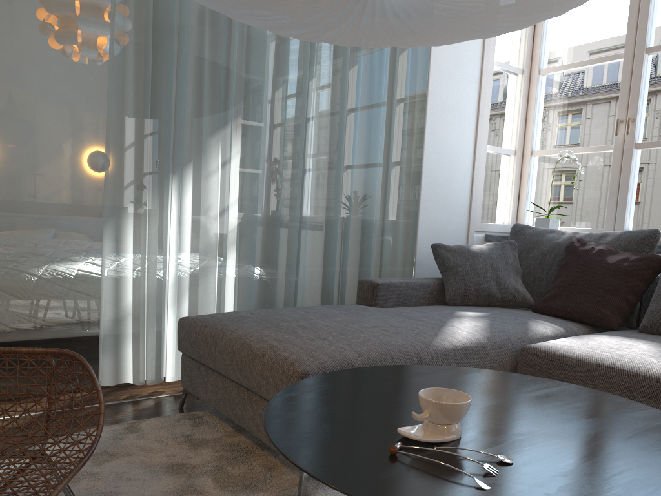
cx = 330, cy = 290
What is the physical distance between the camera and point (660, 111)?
5450 cm

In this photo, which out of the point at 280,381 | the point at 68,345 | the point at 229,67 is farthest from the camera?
the point at 229,67

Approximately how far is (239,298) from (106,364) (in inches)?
26.4

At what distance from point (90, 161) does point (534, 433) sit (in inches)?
78.7

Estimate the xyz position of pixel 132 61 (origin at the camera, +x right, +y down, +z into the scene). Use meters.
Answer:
(-0.81, -0.94, 2.34)

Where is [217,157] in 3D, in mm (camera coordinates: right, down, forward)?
(-519, -609, 2614)

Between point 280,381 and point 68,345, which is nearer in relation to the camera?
point 280,381

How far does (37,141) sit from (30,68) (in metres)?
0.26

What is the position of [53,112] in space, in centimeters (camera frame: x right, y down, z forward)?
(-106, -69, 220)

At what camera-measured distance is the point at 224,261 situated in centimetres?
270

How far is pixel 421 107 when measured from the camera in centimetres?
332

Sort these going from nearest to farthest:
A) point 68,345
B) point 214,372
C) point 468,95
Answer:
point 214,372
point 68,345
point 468,95

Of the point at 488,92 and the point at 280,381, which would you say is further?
the point at 488,92

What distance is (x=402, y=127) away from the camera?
325 centimetres

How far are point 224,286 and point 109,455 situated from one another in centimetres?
101

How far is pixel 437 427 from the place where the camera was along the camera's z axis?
976 mm

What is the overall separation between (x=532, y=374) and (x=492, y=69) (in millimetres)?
2283

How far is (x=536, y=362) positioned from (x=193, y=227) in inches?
61.6

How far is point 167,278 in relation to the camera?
100 inches

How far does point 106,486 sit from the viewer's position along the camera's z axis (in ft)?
5.58

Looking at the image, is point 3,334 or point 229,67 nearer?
point 3,334

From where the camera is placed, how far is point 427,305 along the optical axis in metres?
3.02

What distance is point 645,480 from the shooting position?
85cm
